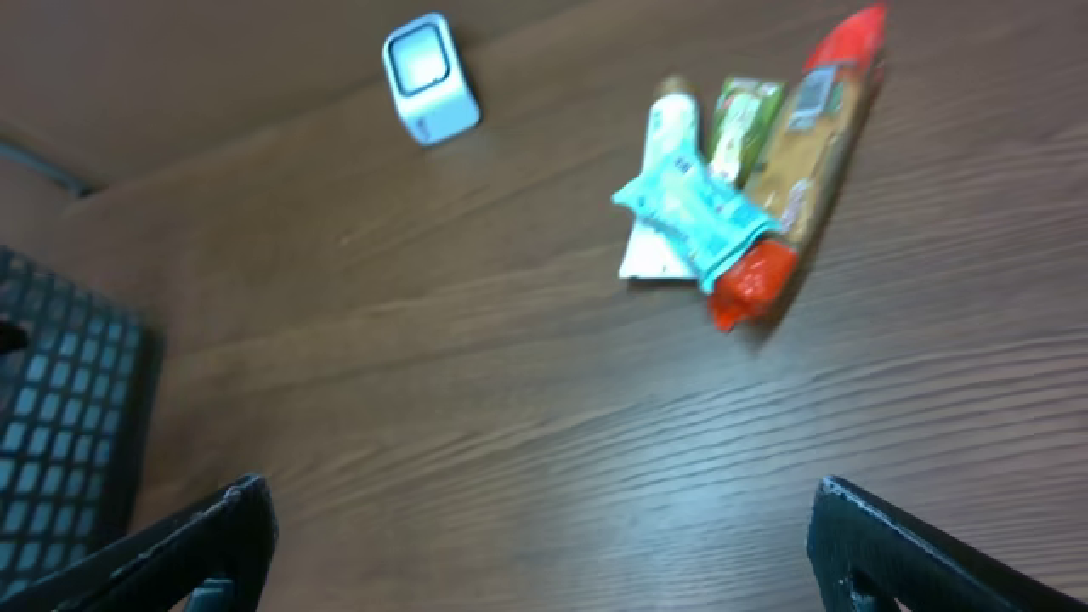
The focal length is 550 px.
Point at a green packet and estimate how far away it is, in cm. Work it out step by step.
Position in the image: (750, 102)
Opposite edges: (714, 115), (766, 137)
Apparent span = √((766 - 714)² + (137 - 115)²) = 56 px
Physical span ≈ 5.0 cm
Distance from the camera = focal length · physical span / apparent span = 550 · 5.0 / 56 = 49.1 cm
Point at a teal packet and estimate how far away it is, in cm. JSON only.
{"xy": [711, 223], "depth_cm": 45.2}
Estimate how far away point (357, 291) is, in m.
0.650
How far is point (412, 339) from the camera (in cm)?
59.3
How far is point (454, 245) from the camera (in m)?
0.624
